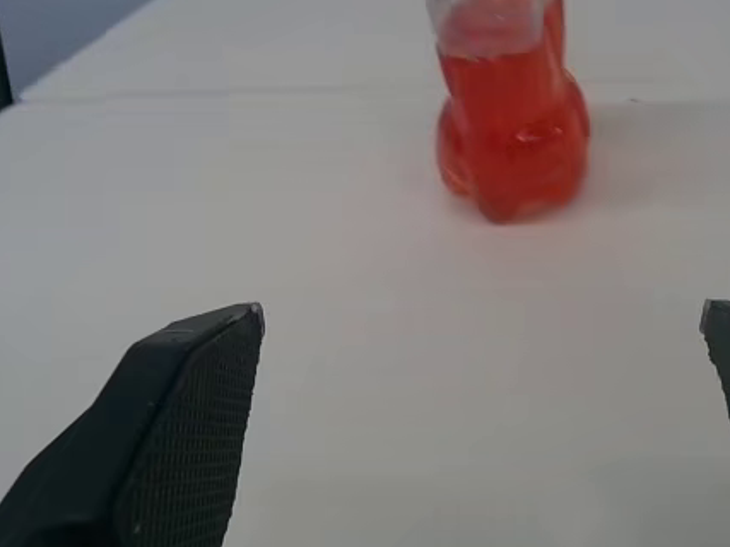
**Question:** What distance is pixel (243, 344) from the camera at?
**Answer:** 3.9 inches

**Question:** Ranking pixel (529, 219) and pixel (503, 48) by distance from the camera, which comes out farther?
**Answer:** Pixel (529, 219)

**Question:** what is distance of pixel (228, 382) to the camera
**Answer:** 3.5 inches

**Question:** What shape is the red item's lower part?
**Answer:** Its lower part is rounded and bulging, wider than the part above.

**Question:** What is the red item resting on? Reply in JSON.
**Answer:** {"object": "red item", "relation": "on", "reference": "white surface"}

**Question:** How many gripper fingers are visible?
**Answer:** Two gripper fingers are visible, one at each side.

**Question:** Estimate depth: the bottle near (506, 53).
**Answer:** 8.3 inches

